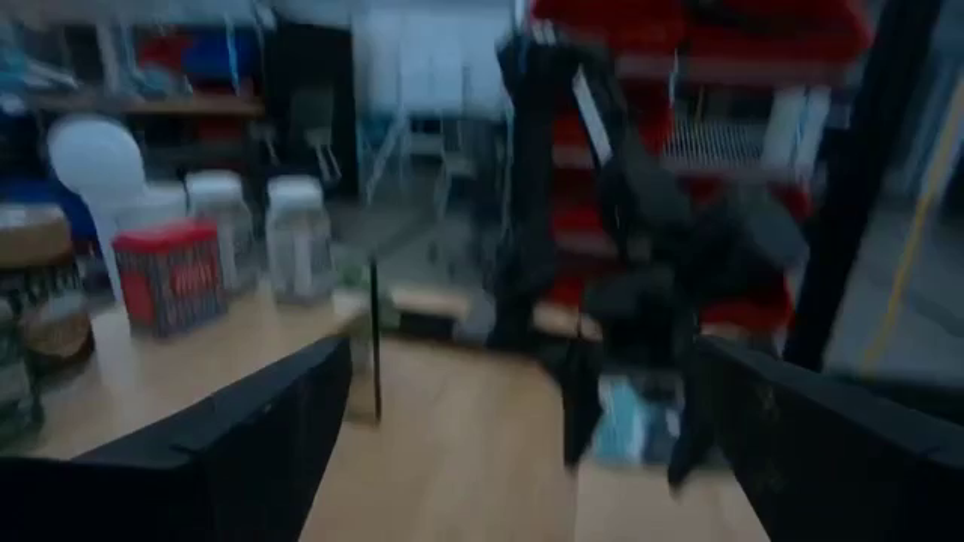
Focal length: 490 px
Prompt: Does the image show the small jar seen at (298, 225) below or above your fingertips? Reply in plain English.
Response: In the image, the small jar seen at (298, 225) is above the fingertips.

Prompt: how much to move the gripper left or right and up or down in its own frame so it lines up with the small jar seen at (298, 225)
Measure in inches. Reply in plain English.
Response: The alignment correction needed for the small jar seen at (298, 225) in the gripper's own frame is 7 inches left and 2 inches down.

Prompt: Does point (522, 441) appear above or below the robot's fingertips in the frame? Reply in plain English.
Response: Point (522, 441) appears below the robot's fingertips in the frame.

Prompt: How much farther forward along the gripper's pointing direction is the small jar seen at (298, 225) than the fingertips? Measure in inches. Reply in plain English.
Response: The small jar seen at (298, 225) lies ahead of the gripper tips, along the gripper axis, by 13 inches.

